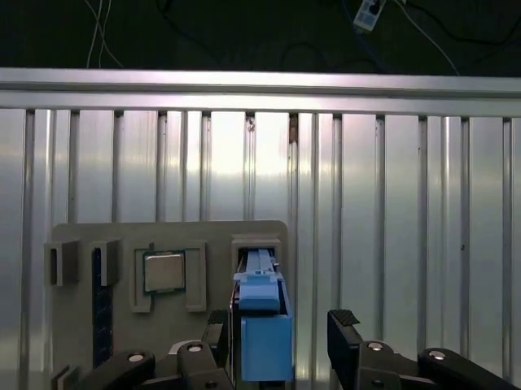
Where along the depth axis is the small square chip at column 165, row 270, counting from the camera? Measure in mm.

272mm.

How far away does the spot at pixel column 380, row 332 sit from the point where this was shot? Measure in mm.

It's 295mm away.

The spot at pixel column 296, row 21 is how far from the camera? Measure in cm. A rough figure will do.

It's 114cm away.

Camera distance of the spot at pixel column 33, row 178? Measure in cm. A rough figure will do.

Its depth is about 29cm.

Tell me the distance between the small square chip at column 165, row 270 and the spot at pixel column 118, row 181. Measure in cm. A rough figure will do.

9cm or so.

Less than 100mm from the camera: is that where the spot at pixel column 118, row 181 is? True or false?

False

